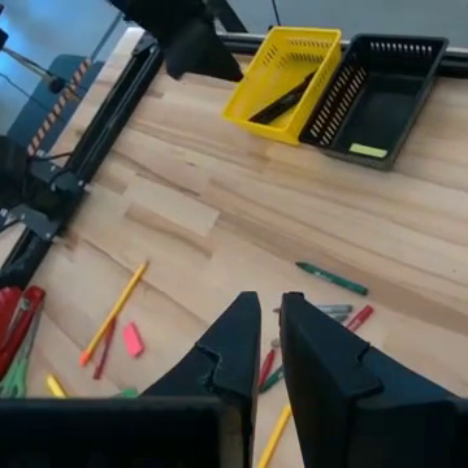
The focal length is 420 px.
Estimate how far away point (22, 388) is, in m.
0.646
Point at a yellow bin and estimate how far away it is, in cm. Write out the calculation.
Position in the image: (298, 51)
Edges: (257, 134), (310, 29)
Apparent size = √((310 − 257)² + (134 − 29)²) = 118 px
True size ≈ 15.6 cm
Depth = focal length × true size / apparent size = 420 × 15.6 / 118 = 55.5 cm
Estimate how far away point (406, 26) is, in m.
1.496
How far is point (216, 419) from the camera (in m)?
0.035
